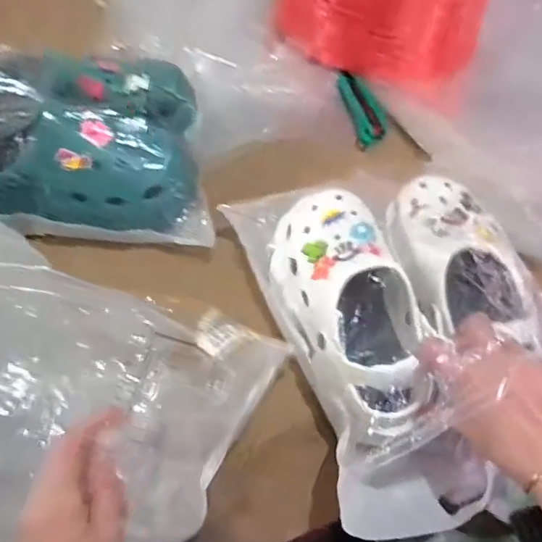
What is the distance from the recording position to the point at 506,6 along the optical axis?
0.71 metres

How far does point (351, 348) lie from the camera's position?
1.378ft

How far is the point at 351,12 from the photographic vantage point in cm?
74.7

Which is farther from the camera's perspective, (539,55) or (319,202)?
(539,55)

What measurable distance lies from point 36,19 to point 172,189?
535 millimetres

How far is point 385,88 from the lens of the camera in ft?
2.48

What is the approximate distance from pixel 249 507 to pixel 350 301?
210mm

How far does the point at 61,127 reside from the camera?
0.56 m

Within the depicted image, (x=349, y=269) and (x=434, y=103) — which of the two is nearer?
(x=349, y=269)

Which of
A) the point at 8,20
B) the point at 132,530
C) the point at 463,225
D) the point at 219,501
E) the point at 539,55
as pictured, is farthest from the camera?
the point at 8,20

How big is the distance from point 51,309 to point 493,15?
649 mm

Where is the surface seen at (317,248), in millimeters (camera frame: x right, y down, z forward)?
(45, -16, 497)

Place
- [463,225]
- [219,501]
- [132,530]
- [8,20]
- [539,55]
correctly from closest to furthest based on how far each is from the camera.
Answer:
[132,530]
[219,501]
[463,225]
[539,55]
[8,20]

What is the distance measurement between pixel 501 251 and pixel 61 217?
0.44 meters

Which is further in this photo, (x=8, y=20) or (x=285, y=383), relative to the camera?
(x=8, y=20)

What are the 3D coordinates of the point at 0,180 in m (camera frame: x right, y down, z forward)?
(-0.270, -0.082, 0.561)

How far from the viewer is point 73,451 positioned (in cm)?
32.7

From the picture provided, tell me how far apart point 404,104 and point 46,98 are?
1.473 ft

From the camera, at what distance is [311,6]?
75.8 centimetres

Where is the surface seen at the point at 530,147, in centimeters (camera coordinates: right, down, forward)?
(33.1, -14.8, 67.8)

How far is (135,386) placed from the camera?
1.407 ft

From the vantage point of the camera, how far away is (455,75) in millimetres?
734

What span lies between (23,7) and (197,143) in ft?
1.48
